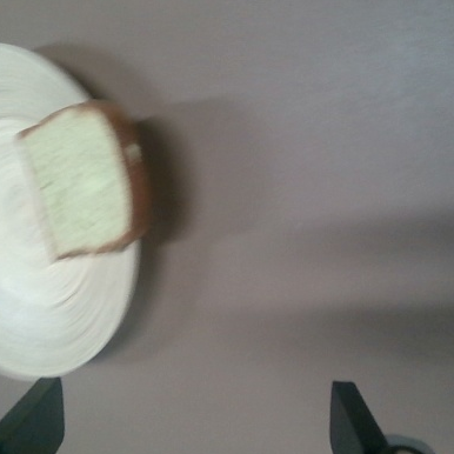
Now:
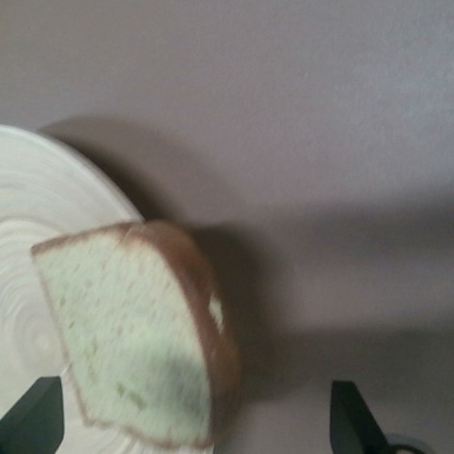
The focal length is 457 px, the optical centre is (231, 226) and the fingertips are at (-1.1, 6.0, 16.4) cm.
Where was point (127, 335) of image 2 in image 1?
[80, 178]
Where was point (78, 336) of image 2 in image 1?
[51, 192]
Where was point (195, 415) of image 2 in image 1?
[120, 218]
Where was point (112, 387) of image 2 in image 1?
[72, 221]
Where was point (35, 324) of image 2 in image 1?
[18, 199]
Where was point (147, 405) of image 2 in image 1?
[94, 225]
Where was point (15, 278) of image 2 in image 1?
[4, 165]
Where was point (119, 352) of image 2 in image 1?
[76, 193]
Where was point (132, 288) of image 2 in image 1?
[83, 144]
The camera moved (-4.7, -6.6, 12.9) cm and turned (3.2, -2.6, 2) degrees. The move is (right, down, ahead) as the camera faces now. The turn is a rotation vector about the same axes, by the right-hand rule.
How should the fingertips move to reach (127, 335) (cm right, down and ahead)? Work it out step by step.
In image 1: (80, 178)
Lens distortion: small
With the camera's turn undone = (80, 178) rotated by (-3.2, 2.6, -2) degrees = (102, 209)
Disparity in y = 209 - 335 = -126 px
Pixels from centre = 209 - 226 = -17 px
Depth = (focal length * move down - pixels from centre * move ahead) / disparity = (457 * (-6.6) - (-17) * 12.9) / (-126) = (-3016.2 - (-219.3)) / (-126) = -2796.9 / (-126) = 22.2 cm
Right of the camera = (x - centre x) * depth / focal length = (127 - 231) * 22.2 / 457 = -5.1 cm
Down from the camera = (y - centre y) * depth / focal length = (335 - 226) * 22.2 / 457 = 5.3 cm
From the fingertips = (right, down, depth) - fingertips = (-5.1, 5.3, 22.2) - (-1.1, 6.0, 16.4) = (-4.0, -0.7, 5.8) cm
Is that point where the fingertips would close? no
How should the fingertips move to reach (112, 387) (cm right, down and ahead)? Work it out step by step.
In image 1: (72, 221)
Lens distortion: small
With the camera's turn undone = (72, 221) rotated by (-3.2, 2.6, -2) degrees = (95, 252)
Disparity in y = 252 - 387 = -135 px
Pixels from centre = 252 - 226 = 26 px
Depth = (focal length * move down - pixels from centre * move ahead) / disparity = (457 * (-6.6) - 26 * 12.9) / (-135) = (-3016.2 - 335.4) / (-135) = -3351.6 / (-135) = 24.8 cm
Right of the camera = (x - centre x) * depth / focal length = (112 - 231) * 24.8 / 457 = -6.5 cm
Down from the camera = (y - centre y) * depth / focal length = (387 - 226) * 24.8 / 457 = 8.7 cm
From the fingertips = (right, down, depth) - fingertips = (-6.5, 8.7, 24.8) - (-1.1, 6.0, 16.4) = (-5.4, 2.7, 8.4) cm
Is that point where the fingertips would close? no
